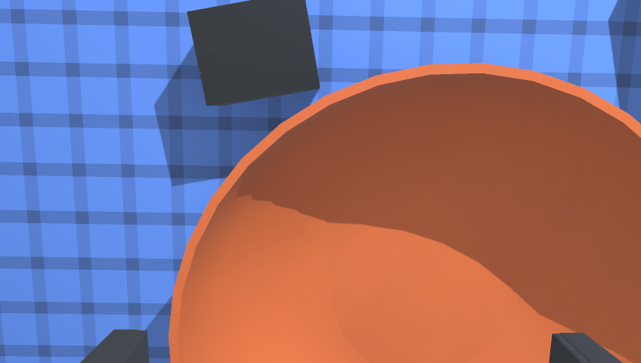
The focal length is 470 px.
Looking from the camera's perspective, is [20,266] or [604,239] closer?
[604,239]

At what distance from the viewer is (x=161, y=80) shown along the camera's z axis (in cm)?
19.4

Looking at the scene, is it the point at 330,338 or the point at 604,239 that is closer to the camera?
the point at 604,239

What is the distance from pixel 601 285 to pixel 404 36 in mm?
128

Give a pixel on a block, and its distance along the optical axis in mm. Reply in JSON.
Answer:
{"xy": [253, 50], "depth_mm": 165}

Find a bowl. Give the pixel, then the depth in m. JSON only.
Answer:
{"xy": [422, 228], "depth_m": 0.200}

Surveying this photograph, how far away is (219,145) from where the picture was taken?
0.649 ft

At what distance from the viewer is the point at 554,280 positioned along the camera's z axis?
20.0cm

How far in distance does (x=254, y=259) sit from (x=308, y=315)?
0.04 meters

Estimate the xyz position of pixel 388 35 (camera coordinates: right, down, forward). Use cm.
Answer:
(2.8, -5.9, 19.1)

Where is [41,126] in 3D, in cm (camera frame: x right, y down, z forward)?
(-11.6, -2.3, 19.6)

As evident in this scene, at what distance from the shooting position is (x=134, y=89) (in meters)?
0.19

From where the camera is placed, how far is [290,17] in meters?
0.16

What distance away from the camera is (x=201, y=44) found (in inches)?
6.47

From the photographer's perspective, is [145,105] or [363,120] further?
[145,105]

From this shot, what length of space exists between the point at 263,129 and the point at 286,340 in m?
0.09

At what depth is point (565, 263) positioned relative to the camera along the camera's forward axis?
0.643 ft

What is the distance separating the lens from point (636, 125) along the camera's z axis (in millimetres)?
146

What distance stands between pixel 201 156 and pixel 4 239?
0.09 meters
